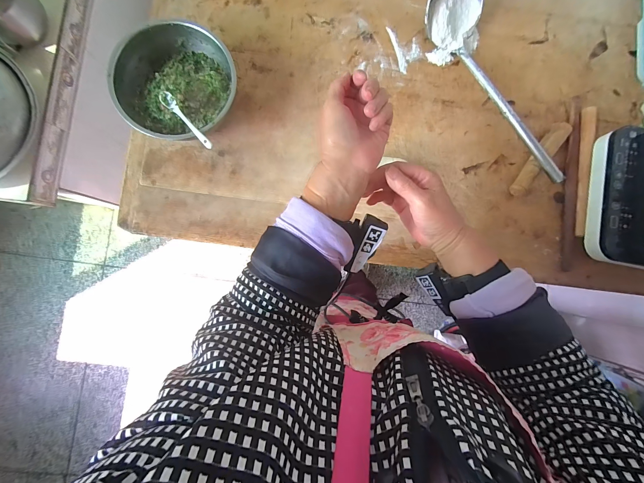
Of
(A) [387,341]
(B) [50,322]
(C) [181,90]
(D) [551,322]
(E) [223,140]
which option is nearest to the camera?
(A) [387,341]

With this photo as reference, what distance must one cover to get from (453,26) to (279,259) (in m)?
0.683

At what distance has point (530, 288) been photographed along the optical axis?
292mm

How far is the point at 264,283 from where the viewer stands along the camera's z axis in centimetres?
27.6

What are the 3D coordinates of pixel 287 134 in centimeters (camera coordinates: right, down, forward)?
(-7.5, -23.2, 59.1)

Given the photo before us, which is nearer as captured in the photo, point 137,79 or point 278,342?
point 278,342

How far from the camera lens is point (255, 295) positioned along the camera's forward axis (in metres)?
0.276

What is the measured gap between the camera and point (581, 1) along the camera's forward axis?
68.4 centimetres

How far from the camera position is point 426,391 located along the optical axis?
18.5 cm

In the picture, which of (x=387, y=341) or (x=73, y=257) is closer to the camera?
(x=387, y=341)

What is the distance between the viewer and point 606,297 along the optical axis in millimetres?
1101

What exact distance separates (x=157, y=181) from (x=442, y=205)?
554 mm

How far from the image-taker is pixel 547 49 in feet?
2.176

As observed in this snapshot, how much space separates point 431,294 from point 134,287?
4.915 feet

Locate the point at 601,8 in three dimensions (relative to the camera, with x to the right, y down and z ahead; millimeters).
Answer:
(705, -586, 686)

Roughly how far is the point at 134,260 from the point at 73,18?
3.099 ft

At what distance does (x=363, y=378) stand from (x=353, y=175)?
191 millimetres

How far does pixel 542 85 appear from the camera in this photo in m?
0.649

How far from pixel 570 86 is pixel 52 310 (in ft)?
6.921

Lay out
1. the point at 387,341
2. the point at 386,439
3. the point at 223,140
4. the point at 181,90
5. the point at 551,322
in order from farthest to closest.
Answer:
the point at 223,140
the point at 181,90
the point at 551,322
the point at 387,341
the point at 386,439

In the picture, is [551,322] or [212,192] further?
[212,192]

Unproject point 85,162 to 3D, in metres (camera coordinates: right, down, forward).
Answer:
(-0.956, -0.317, 1.102)

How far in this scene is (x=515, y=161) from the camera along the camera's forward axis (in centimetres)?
62.6
